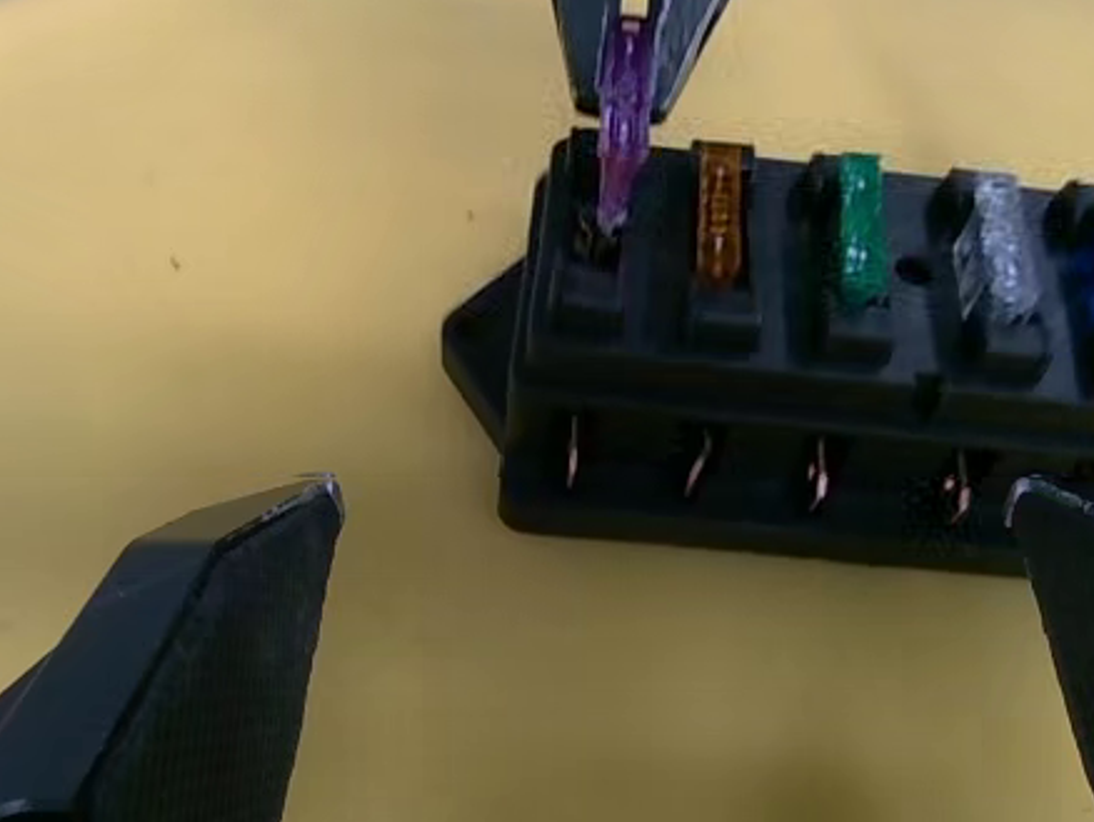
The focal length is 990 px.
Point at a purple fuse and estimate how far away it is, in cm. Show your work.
Position in the image: (628, 48)
Endpoints: (622, 223), (627, 16)
Span in pixels = √((627 − 622)² + (223 − 16)²) = 207 px
True span ≈ 2.1 cm
Depth = focal length × true span ÷ span in pixels = 990 × 2.1 ÷ 207 = 10.0 cm
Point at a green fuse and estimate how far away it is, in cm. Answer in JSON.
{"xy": [857, 261], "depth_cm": 11.0}
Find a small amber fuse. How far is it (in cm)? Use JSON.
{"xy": [718, 268], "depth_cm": 10.9}
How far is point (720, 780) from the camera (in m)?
0.109
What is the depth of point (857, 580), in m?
0.125
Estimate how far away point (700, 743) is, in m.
0.111
